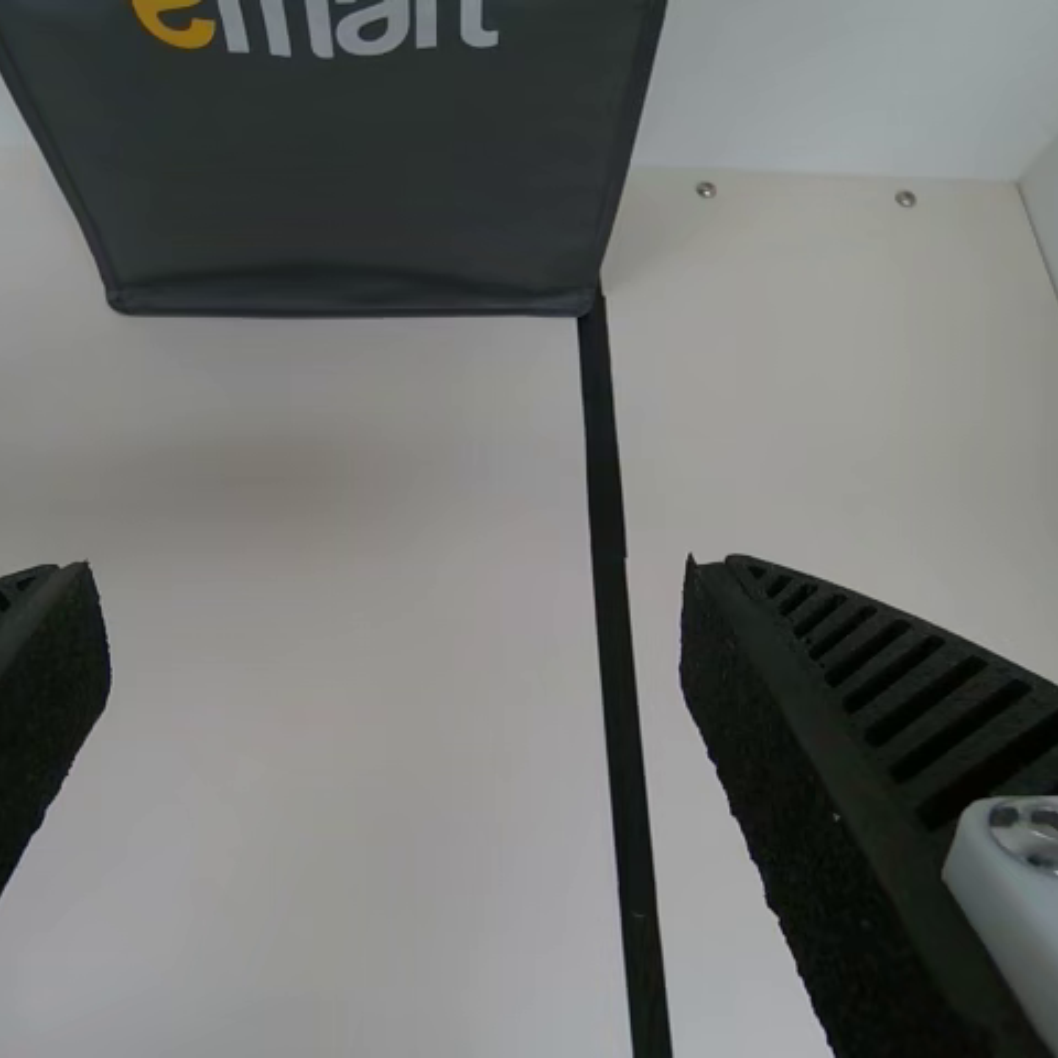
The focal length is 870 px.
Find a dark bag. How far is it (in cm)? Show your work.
Location: (261, 155)
Edges: (47, 157), (627, 157)
Size in the image = 627 - 47 = 580 px
True size ≈ 28.8 cm
Distance = focal length × true size / size in the image = 870 × 28.8 / 580 = 43.2 cm
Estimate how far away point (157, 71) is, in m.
0.373
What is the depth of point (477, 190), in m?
0.443
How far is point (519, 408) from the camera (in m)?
0.509
